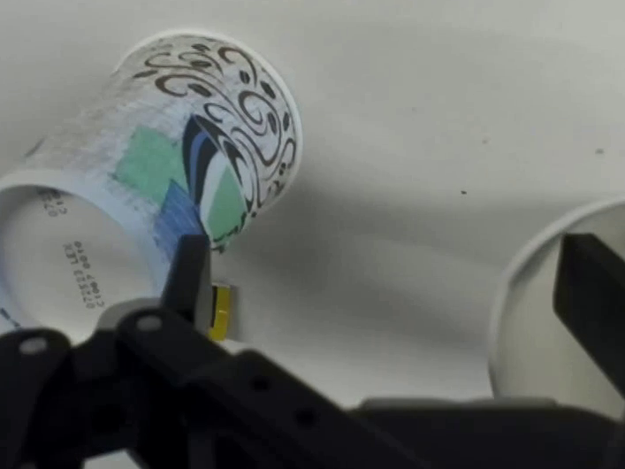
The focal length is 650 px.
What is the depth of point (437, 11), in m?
0.232
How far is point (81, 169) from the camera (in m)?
0.172
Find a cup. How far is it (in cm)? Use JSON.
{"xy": [173, 160], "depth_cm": 19.1}
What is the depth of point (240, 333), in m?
0.324
